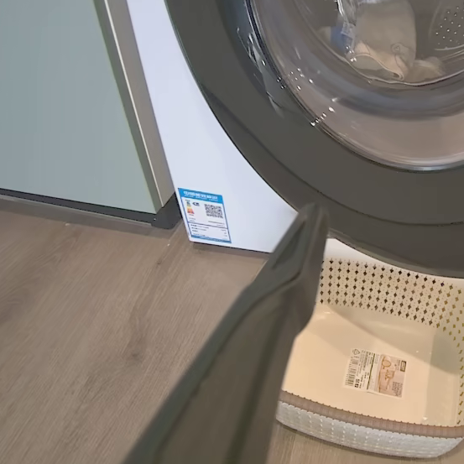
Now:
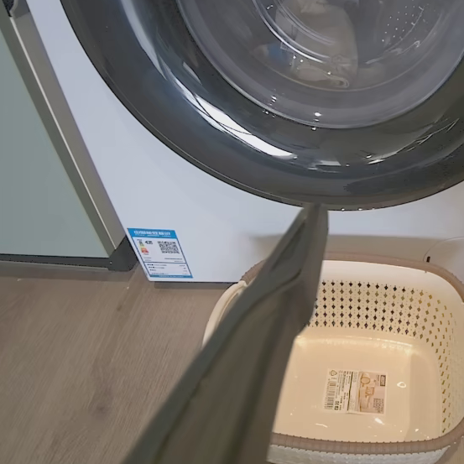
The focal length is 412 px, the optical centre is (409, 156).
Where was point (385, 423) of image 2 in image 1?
[402, 406]
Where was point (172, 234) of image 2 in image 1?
[219, 199]
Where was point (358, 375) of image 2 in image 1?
[380, 357]
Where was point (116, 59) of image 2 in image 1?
[197, 25]
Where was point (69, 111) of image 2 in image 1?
[142, 70]
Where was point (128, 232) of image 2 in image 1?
[178, 192]
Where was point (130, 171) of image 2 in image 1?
[190, 134]
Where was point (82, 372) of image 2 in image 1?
[120, 318]
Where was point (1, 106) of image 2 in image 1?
[79, 57]
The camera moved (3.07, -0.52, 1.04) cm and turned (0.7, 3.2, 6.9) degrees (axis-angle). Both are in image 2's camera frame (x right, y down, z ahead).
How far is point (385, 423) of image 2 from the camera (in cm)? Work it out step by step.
Match in image 1: (402, 406)
Lens distortion: small
With the camera's turn undone = (402, 406) rotated by (-0.7, -3.2, -6.9) degrees = (410, 413)
Parallax in x = 410 − 385 = 25 px
Pixels from centre = 410 − 409 = 1 px
Depth = (focal length × move right − pixels from centre × move ahead) / parallax = (412 × 3.07 − 1 × 1.04) / 25 = (1264.84 − 1.04) / 25 = 1263.8 / 25 = 50.6 cm
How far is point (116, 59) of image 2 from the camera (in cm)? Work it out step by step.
Match in image 1: (197, 25)
Lens distortion: too large to triangulate
Depth ≈ 37.8 cm
